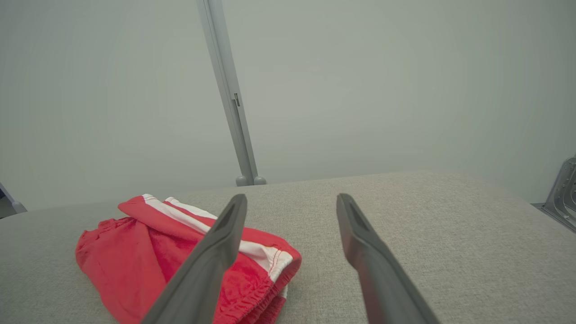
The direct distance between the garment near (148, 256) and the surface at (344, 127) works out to 57 centimeters.
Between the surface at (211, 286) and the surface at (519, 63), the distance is 84 centimeters.
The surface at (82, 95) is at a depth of 65 centimeters.
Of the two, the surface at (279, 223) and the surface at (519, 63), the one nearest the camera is the surface at (279, 223).
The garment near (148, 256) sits 22 centimeters from the camera.
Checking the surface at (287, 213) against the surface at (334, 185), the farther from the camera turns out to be the surface at (334, 185).
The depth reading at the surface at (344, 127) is 65 centimeters.
